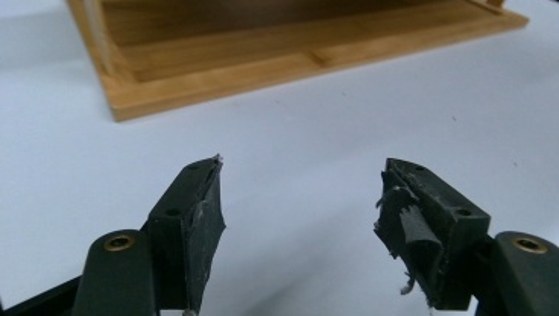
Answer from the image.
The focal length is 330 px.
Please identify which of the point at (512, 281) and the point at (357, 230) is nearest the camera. The closer one is the point at (512, 281).
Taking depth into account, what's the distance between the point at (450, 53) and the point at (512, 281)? Around 31.7 cm, point to point.
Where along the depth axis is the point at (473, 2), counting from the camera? Maybe 42.3 cm.
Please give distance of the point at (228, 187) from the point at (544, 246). That's roughly 12.8 cm.
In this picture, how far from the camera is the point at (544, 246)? Approximately 6.4 cm.
